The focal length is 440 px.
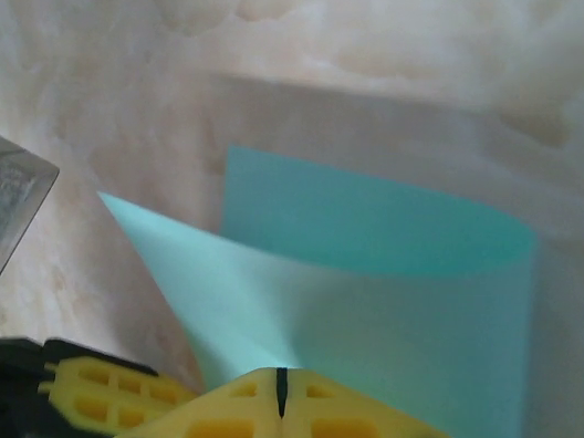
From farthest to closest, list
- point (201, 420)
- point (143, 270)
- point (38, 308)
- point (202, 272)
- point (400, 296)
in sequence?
point (38, 308) > point (143, 270) > point (202, 272) > point (400, 296) > point (201, 420)

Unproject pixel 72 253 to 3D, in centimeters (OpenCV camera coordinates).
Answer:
(-10.8, 1.7, 21.1)

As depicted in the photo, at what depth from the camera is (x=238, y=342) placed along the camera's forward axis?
0.144 m

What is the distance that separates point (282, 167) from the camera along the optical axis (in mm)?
118

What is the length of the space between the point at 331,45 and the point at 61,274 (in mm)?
190

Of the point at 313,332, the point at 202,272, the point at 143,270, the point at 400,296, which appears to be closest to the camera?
the point at 400,296

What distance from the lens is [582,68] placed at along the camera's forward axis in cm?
7.4

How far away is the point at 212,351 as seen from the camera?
0.150 m

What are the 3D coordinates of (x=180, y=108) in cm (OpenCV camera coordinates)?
(-3.7, -3.6, 14.2)

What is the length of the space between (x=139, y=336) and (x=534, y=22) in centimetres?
16.9

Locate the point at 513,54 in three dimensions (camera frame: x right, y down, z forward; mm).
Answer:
(40, -30, 80)

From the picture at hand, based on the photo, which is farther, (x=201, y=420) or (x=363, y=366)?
(x=363, y=366)

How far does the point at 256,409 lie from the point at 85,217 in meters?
0.156

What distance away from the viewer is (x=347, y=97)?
103 millimetres

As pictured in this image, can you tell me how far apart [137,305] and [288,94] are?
11.2 cm

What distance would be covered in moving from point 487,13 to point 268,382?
0.264 ft

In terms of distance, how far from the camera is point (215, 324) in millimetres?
148

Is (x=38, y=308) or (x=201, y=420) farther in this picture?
(x=38, y=308)

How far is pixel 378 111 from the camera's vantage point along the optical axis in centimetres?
9.8

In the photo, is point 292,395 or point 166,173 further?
point 166,173

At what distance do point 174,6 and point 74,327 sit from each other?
0.547 ft

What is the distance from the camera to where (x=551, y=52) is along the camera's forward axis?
0.076m

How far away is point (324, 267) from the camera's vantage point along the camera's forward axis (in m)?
0.113
